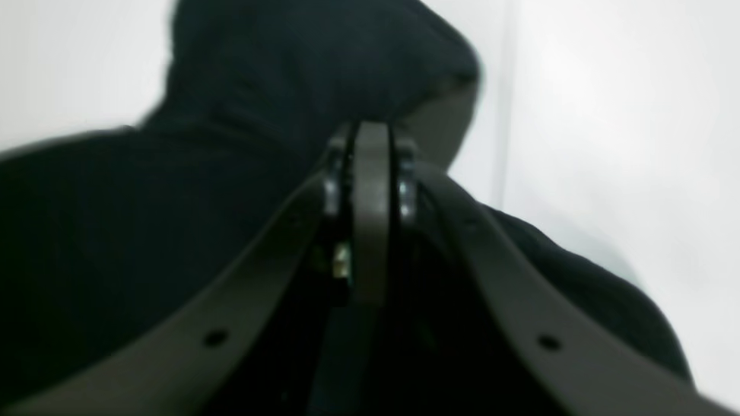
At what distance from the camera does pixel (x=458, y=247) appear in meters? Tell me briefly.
Seen from the camera, pixel (x=458, y=247) lies at a depth of 0.078 meters.

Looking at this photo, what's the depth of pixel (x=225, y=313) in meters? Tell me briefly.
Pixel (x=225, y=313) appears at a camera distance of 0.064 meters.

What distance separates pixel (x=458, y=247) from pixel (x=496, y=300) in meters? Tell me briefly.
From pixel (x=458, y=247) to pixel (x=496, y=300) it is 0.015 meters.

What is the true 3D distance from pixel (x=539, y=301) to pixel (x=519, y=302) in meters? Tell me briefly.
In the real scene, pixel (x=539, y=301) and pixel (x=519, y=302) are separated by 0.003 meters, point to point.

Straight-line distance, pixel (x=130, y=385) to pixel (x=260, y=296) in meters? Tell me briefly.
A straight line from pixel (x=130, y=385) to pixel (x=260, y=296) would be 0.021 meters long.

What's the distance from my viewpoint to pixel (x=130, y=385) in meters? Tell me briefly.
Pixel (x=130, y=385) is at a depth of 0.052 meters.

